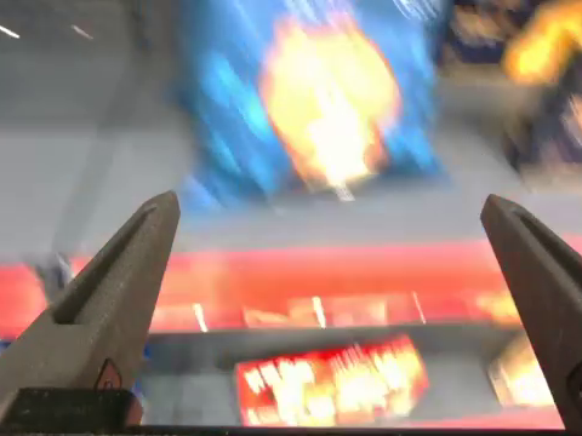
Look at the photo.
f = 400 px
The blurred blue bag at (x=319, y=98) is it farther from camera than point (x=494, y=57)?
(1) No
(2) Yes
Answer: 1
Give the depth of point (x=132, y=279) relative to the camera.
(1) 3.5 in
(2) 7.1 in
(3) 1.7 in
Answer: 1
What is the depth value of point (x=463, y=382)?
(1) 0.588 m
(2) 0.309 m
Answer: 1
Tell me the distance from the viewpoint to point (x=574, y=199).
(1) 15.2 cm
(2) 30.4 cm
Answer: 2
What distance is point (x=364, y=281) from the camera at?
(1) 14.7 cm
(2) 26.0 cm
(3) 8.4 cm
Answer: 2
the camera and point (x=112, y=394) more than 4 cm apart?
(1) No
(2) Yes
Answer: 2
